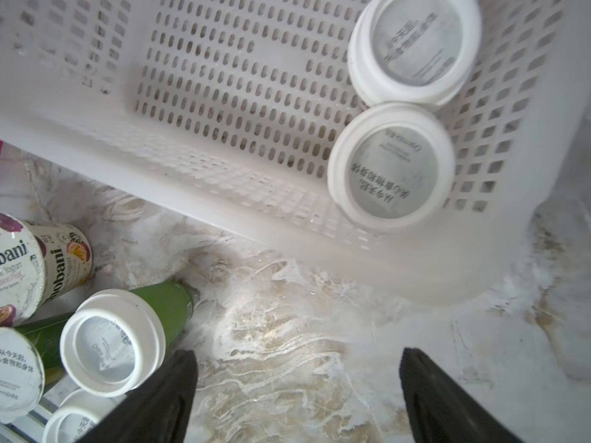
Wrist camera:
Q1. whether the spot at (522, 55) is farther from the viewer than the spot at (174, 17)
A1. nope

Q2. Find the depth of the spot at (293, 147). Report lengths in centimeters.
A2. 22.9cm

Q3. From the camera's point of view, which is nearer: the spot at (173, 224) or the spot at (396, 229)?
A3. the spot at (396, 229)

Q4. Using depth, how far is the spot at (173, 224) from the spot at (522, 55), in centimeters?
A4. 28.3cm

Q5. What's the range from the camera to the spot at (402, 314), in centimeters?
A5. 22.8cm

